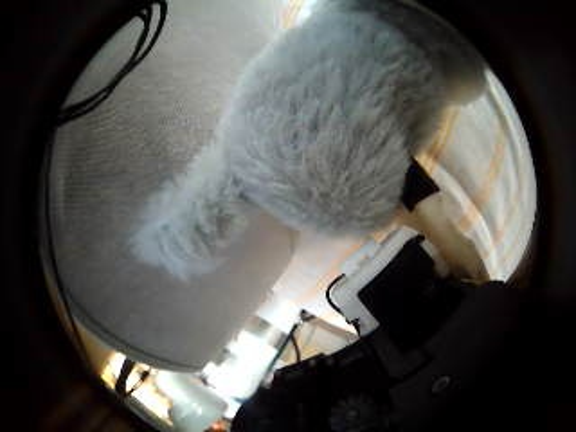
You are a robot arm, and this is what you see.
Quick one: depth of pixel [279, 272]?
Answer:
13.3 centimeters
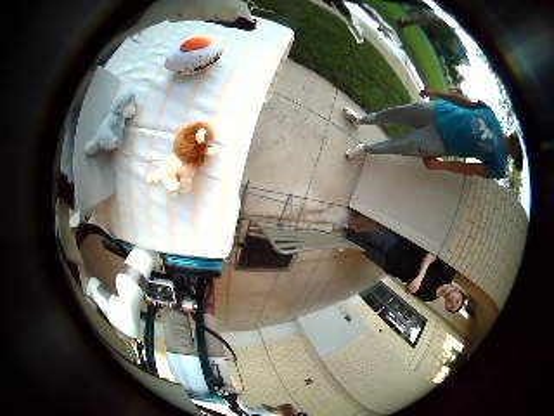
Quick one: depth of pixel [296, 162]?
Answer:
116.0 centimeters
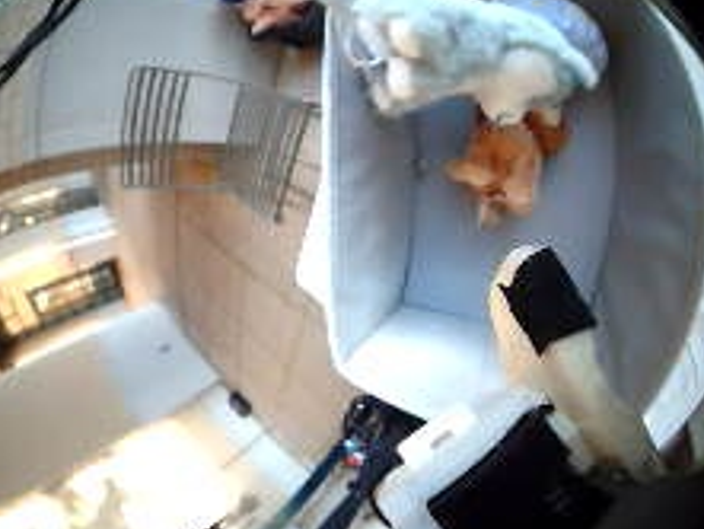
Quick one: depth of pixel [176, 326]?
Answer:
319.8 centimeters
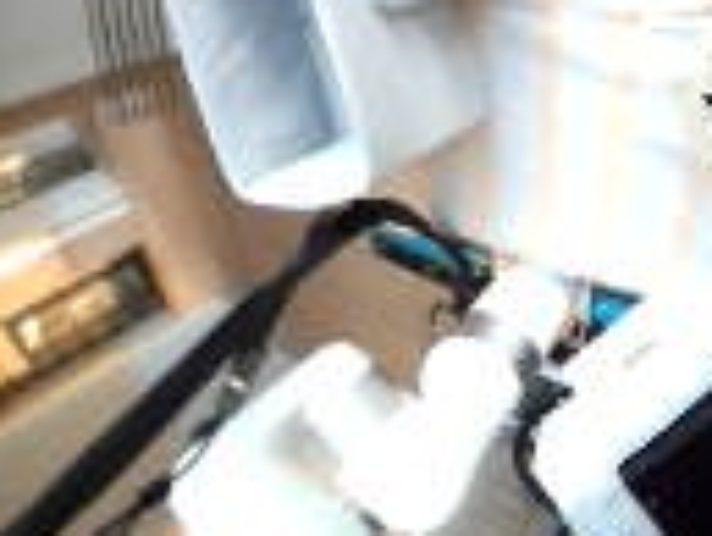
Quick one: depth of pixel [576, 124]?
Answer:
29.8 centimeters
